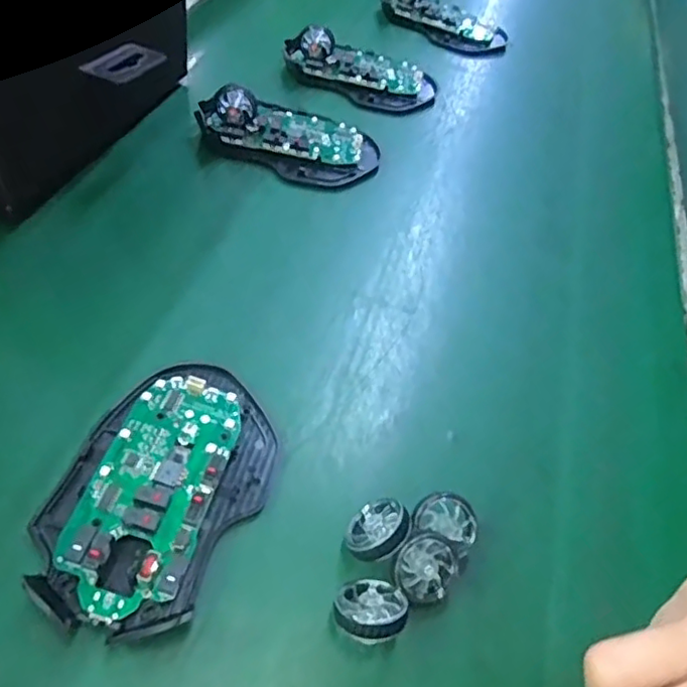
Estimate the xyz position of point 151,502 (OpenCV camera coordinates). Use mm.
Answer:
(-71, 59, 228)

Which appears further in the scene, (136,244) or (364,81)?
(364,81)

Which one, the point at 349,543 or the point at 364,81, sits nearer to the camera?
the point at 349,543

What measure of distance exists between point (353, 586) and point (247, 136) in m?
0.283

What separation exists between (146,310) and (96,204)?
0.080m

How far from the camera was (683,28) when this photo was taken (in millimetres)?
693

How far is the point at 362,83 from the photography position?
0.471 metres

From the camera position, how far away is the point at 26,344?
0.955 ft

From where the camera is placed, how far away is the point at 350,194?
398 mm

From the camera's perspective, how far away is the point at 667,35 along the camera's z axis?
685 millimetres

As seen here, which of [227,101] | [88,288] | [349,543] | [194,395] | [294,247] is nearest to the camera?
[349,543]

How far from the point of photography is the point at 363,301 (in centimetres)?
33.6

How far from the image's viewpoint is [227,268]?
1.100 feet

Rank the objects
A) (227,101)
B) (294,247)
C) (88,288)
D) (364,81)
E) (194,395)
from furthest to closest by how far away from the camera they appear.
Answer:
(364,81)
(227,101)
(294,247)
(88,288)
(194,395)

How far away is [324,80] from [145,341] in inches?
10.73

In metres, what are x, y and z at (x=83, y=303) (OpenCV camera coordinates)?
(-0.130, -0.020, 0.309)

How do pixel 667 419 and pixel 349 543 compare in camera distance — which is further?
pixel 667 419

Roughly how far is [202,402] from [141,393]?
26 mm

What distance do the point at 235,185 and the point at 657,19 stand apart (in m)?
0.619

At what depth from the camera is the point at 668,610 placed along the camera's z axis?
20.0 cm

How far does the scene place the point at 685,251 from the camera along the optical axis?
0.416 m

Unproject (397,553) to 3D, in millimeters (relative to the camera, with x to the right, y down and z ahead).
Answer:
(20, 79, 232)

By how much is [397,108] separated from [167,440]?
331mm
